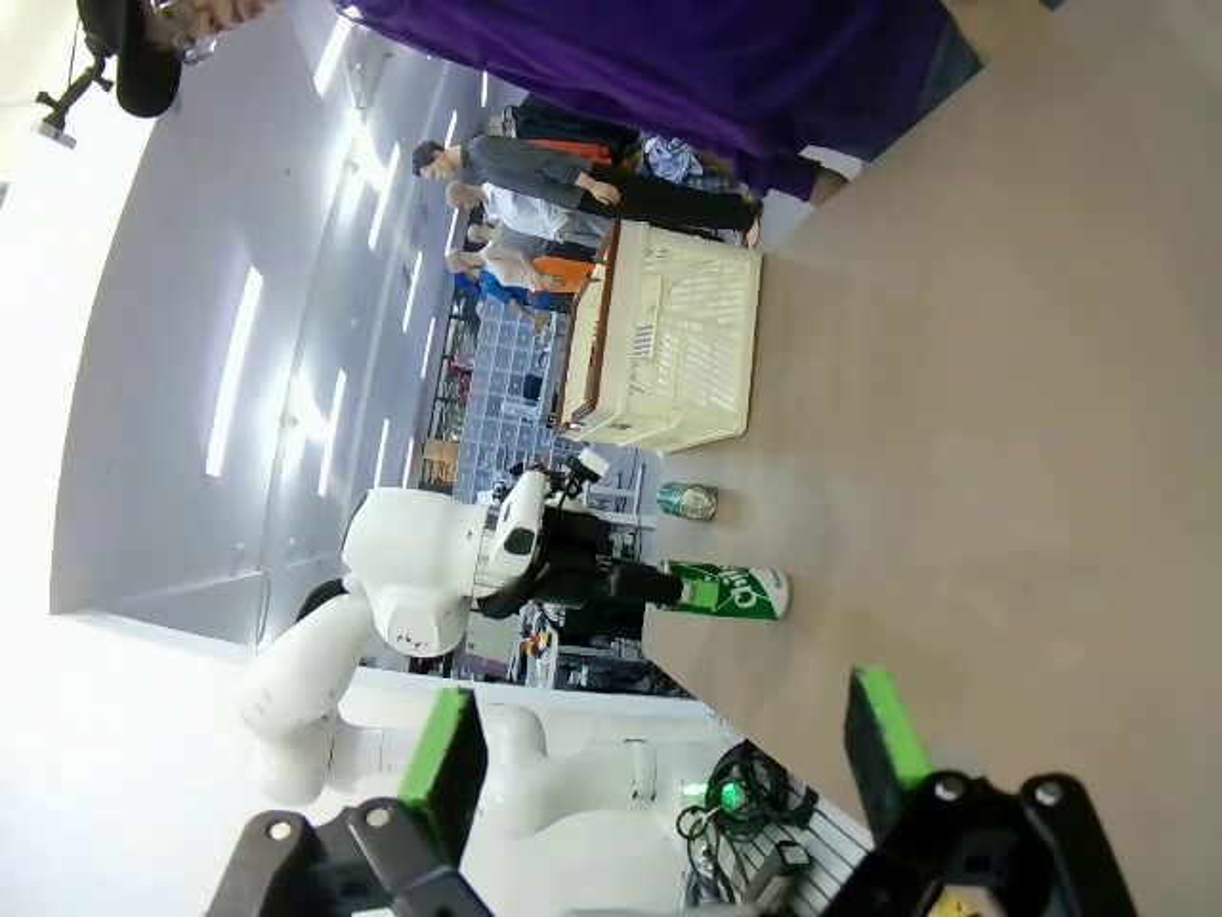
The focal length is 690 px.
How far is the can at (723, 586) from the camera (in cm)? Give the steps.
Real size ≈ 4.9 cm
Edge pixels: (721, 615), (726, 565)
Size in pixels = √((726 − 721)² + (615 − 565)²) = 50 px
Distance from the camera = focal length × real size ÷ size in pixels = 690 × 4.9 ÷ 50 = 67.6 cm
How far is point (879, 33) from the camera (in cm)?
52.4
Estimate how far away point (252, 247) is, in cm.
303.2
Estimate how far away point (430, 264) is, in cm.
615.8
